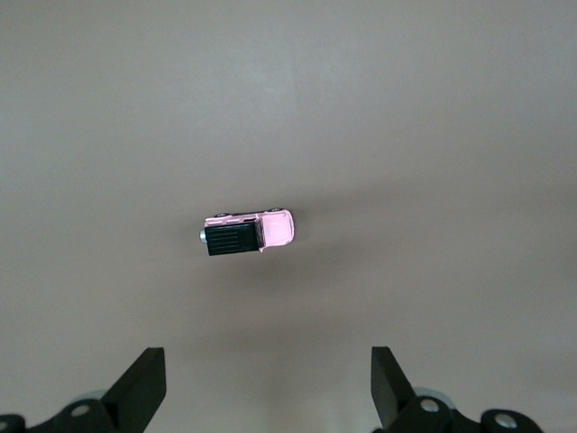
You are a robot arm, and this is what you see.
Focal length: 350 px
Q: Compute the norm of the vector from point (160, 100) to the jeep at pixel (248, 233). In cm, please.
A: About 22.0 centimetres apart.
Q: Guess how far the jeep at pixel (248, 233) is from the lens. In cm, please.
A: 48.0 centimetres.
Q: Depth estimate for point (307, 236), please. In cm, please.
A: The depth is 53.7 centimetres.
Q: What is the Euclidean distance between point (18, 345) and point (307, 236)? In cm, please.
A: That's roughly 50.3 centimetres.
